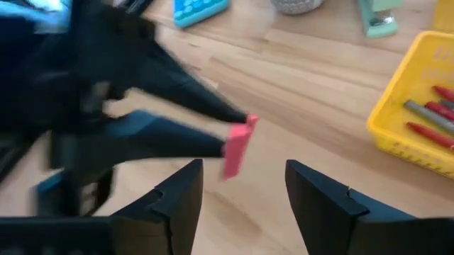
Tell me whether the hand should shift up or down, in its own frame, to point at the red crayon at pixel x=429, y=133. down
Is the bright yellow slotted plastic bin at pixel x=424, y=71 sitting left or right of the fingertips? right
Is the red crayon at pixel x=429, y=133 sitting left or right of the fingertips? right
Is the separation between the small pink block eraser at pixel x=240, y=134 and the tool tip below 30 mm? yes
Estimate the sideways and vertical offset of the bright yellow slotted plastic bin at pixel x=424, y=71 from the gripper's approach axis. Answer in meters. 0.190 m to the right, 0.029 m up
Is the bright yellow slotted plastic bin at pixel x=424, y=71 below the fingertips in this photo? no
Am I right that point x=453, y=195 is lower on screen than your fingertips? yes
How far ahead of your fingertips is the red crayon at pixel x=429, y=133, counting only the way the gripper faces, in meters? ~0.107 m
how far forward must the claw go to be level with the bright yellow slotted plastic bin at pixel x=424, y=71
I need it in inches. ~5.6 in
